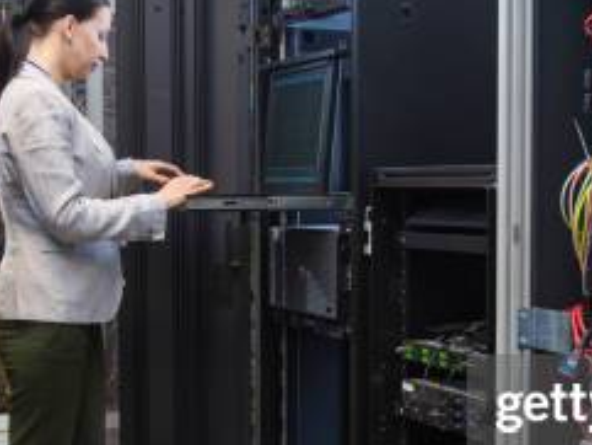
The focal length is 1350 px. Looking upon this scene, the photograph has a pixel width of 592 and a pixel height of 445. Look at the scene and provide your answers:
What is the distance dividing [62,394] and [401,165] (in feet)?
2.73

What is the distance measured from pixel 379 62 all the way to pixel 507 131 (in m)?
0.56

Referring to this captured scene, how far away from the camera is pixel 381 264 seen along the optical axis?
2.74m

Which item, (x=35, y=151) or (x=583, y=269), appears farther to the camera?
(x=35, y=151)

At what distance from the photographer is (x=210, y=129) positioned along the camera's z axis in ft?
11.2

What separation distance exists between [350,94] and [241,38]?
0.62 meters

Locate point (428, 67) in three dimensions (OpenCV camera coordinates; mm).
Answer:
(278, -323, 2818)

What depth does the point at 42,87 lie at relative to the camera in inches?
107

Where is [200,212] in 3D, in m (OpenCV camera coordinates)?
(-0.24, -0.02, 3.37)

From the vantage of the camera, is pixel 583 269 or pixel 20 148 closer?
pixel 583 269

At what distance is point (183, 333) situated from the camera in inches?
132

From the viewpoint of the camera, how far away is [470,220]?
2.56 meters

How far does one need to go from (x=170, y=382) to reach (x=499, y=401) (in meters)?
1.23

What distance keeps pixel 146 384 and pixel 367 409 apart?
0.78 m

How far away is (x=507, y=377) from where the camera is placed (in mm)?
2322

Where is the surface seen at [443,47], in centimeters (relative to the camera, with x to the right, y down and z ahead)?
(31, -37, 283)

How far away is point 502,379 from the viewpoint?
2334mm

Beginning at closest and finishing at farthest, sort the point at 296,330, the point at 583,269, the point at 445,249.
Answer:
1. the point at 583,269
2. the point at 445,249
3. the point at 296,330

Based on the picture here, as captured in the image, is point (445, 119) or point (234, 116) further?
point (234, 116)

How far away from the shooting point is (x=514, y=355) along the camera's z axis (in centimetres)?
230

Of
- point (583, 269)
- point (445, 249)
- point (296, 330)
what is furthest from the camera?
point (296, 330)

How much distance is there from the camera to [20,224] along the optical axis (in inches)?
107

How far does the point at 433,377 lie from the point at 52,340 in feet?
2.51
